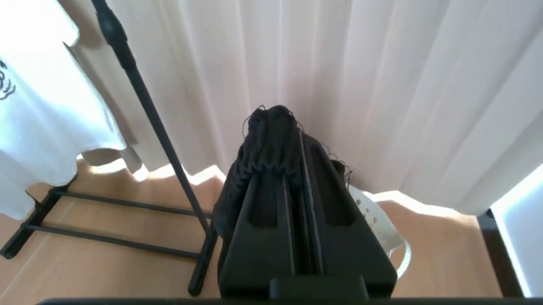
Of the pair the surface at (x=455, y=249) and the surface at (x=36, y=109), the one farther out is the surface at (x=455, y=249).
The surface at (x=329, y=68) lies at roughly 747 millimetres from the camera.
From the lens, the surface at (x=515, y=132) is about 793 millimetres away.
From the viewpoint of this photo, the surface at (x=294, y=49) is 716 millimetres away.
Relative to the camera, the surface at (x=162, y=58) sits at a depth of 822 millimetres.
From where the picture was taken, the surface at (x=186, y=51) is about 746 millimetres away.
